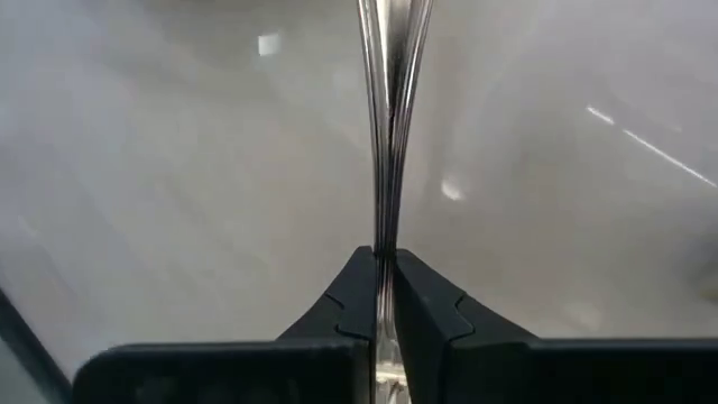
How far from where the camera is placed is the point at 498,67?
4.53 inches

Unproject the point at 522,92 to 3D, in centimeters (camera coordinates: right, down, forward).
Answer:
(5.2, -3.4, 11.3)

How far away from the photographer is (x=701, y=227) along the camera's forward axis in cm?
9.7

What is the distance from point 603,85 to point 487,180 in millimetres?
41

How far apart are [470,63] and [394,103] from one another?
0.040 meters

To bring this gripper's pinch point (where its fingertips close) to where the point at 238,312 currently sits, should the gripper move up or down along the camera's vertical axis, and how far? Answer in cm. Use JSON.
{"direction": "down", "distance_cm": 3.1}

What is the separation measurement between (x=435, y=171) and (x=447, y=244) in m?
0.025

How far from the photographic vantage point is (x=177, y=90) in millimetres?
170

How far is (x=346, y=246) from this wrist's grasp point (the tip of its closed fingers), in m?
0.034

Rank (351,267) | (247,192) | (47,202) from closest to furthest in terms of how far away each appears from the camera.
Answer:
(351,267) < (247,192) < (47,202)

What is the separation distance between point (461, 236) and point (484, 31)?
0.218 feet

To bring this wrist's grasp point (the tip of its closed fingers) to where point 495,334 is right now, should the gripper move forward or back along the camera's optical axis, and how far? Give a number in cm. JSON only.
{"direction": "back", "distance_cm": 4.9}

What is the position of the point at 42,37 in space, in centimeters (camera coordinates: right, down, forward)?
(-17.9, -9.4, 20.6)

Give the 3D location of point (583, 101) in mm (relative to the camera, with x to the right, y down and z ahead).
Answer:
(67, -30, 106)

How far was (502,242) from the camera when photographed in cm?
11.7

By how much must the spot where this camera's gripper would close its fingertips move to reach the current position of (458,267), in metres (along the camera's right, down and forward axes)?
(0.024, 0.003, 0.014)

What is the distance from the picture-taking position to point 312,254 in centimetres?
14.6

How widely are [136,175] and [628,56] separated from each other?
0.207m

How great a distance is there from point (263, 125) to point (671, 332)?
0.153 meters

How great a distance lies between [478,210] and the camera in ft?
0.392

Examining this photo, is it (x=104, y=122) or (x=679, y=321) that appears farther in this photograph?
(x=104, y=122)

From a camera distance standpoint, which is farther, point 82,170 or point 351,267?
point 82,170

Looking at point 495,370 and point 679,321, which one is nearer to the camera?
point 495,370

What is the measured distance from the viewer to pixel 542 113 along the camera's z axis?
111mm

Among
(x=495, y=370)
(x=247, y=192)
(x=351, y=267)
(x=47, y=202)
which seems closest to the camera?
(x=495, y=370)

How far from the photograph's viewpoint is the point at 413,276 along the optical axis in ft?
0.278

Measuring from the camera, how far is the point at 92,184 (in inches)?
7.77
